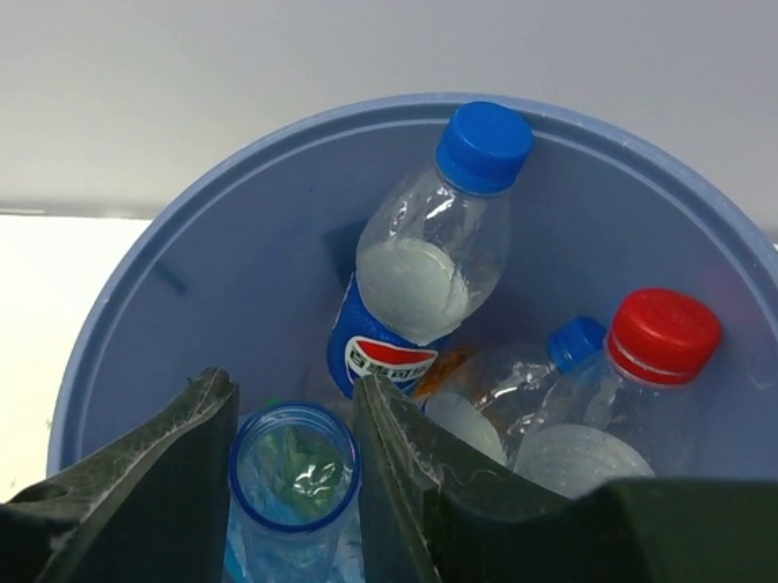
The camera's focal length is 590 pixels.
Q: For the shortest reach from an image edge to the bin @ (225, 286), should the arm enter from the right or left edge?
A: left
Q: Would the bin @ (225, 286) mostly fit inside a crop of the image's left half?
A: yes
